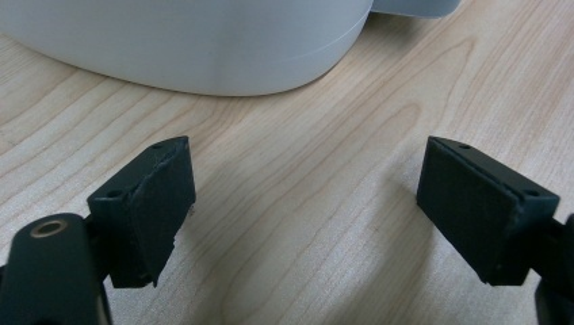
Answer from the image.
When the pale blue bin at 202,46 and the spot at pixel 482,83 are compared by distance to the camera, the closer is the pale blue bin at 202,46.
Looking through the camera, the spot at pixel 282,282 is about 9 cm away.
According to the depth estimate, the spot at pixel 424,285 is 9 cm from the camera.
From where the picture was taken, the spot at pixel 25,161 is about 11 cm away.
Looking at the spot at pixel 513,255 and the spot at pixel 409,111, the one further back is the spot at pixel 409,111.
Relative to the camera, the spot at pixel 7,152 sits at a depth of 11 cm.
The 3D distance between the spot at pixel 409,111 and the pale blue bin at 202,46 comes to 8 cm.
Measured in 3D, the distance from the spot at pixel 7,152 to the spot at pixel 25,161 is 1 cm.
